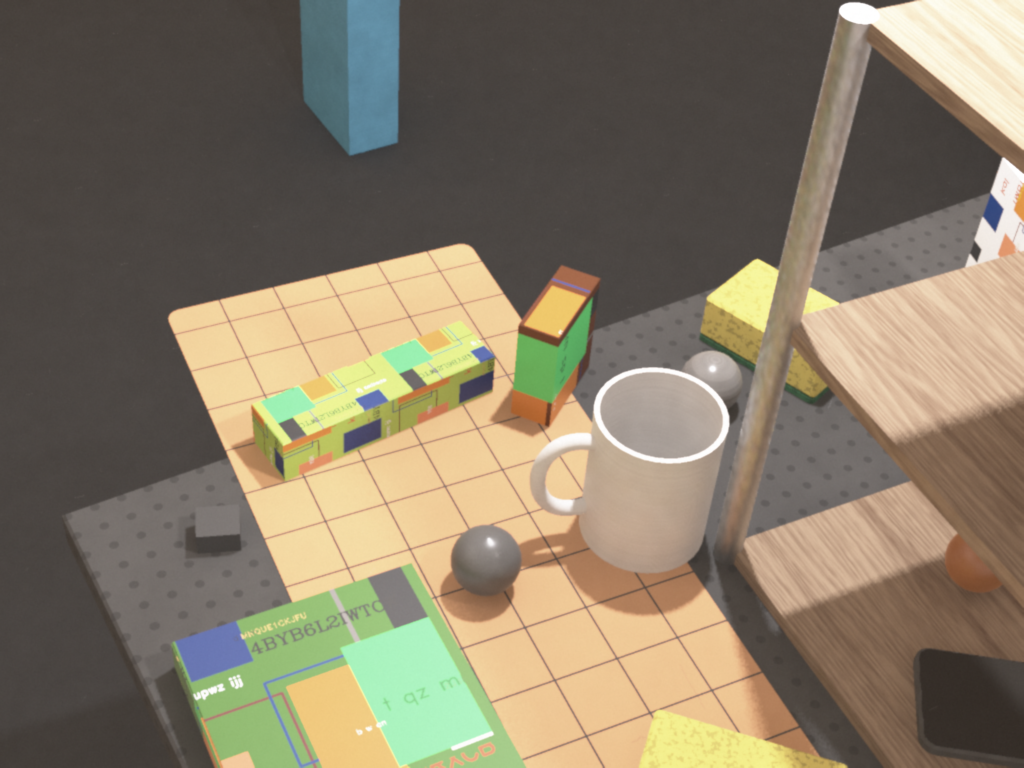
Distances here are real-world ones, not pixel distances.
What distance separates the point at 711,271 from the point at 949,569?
1345 millimetres

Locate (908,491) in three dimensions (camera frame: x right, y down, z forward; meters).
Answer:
(0.258, 0.070, 0.984)

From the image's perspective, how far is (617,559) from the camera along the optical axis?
3.050 ft

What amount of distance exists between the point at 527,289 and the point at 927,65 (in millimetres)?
1525

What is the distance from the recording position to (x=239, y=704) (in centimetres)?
81.9

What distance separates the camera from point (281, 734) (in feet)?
2.65

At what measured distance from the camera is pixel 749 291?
1.07 meters

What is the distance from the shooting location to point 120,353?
2025 millimetres

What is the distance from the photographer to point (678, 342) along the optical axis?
109.2cm

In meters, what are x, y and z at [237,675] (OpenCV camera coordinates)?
(-0.151, 0.161, 0.832)

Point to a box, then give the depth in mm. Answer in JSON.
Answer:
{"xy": [372, 399], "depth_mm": 979}

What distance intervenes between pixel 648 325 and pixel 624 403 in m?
0.18

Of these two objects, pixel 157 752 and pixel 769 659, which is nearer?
pixel 769 659

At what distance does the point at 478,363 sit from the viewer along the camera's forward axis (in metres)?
1.01

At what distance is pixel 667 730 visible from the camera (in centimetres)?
81.9

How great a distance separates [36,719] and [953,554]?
3.508 feet

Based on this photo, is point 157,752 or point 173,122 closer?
point 157,752

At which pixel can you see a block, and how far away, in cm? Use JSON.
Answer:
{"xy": [218, 529], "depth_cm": 91.7}

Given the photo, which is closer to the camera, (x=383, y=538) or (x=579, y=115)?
(x=383, y=538)
